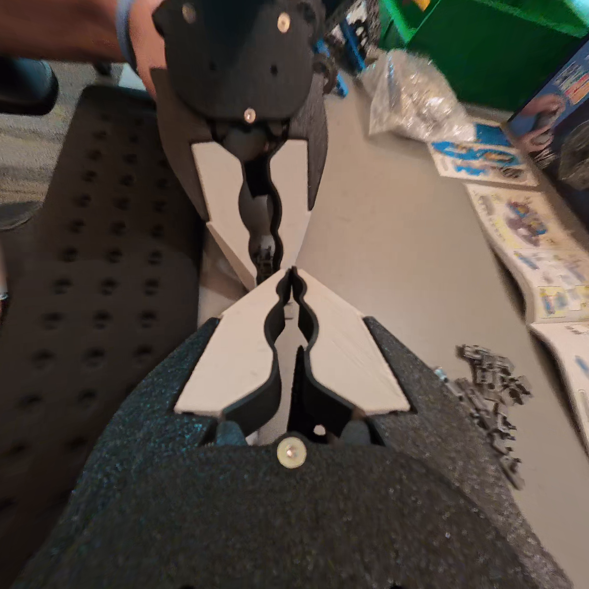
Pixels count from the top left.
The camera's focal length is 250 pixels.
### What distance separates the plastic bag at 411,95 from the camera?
0.285 m

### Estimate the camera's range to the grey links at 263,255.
0.208 m

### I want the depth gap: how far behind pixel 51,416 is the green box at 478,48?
0.205 m

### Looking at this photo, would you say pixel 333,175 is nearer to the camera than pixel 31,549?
no

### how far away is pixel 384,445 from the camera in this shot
0.056 m

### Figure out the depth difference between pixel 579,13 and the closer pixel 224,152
0.231 m

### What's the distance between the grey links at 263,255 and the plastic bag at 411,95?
0.265 m

